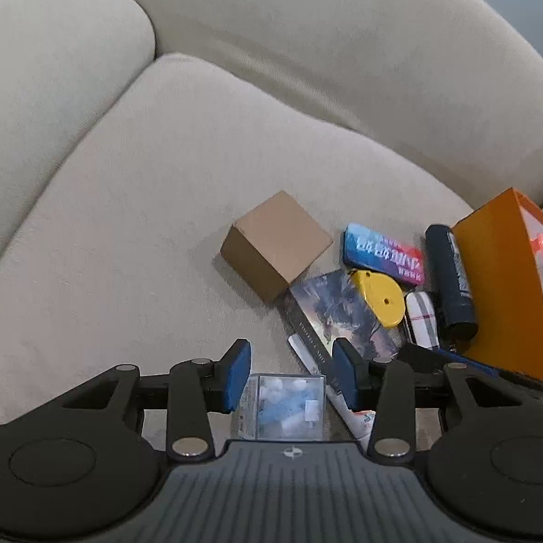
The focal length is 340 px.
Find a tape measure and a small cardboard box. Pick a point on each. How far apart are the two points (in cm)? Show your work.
Tape measure: pixel (377, 298), depth ≈ 28.9 cm
Small cardboard box: pixel (277, 244), depth ≈ 23.4 cm
Offset across the image ≈ 9.4 cm
Depth offset = 28.9 - 23.4 = 5.5 cm
Total distance = √(offset across the image² + depth offset²) = √(9.4² + 5.5²) = 10.9 cm
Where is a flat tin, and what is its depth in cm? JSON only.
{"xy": [382, 254], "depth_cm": 31.7}
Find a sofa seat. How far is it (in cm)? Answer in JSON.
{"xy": [143, 214], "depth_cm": 25.0}
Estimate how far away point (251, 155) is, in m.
0.325
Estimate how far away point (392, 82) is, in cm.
40.7
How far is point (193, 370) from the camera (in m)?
0.094
